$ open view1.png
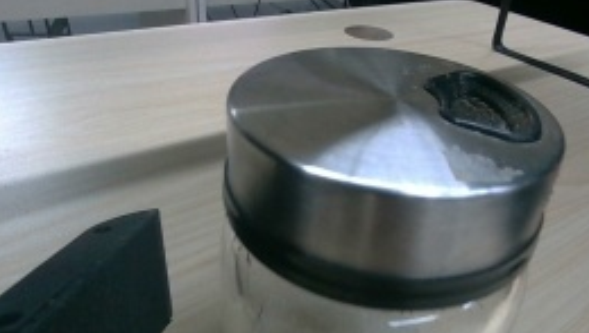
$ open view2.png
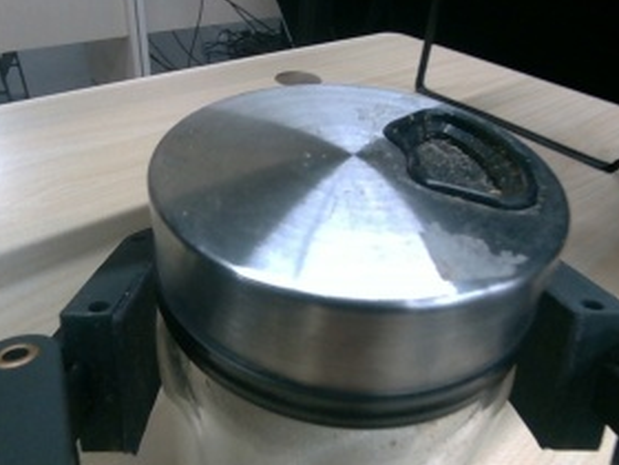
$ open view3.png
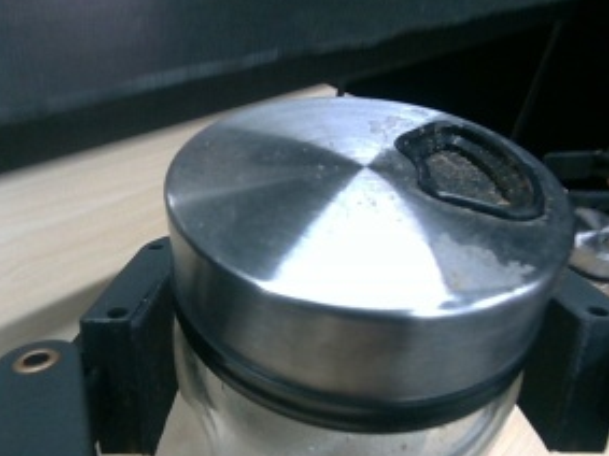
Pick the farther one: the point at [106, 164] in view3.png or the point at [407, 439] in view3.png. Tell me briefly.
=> I'd go with the point at [106, 164] in view3.png.
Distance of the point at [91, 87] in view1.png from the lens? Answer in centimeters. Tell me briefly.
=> It's about 30.2 centimeters away.
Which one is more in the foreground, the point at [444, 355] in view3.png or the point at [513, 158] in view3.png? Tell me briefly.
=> The point at [444, 355] in view3.png is closer.
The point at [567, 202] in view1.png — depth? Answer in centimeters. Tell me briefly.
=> Around 21.5 centimeters.
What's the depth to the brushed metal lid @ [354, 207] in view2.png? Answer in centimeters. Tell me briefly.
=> It's 6.9 centimeters away.
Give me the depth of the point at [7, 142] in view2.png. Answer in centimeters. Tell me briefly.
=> Looks like 33.2 centimeters.
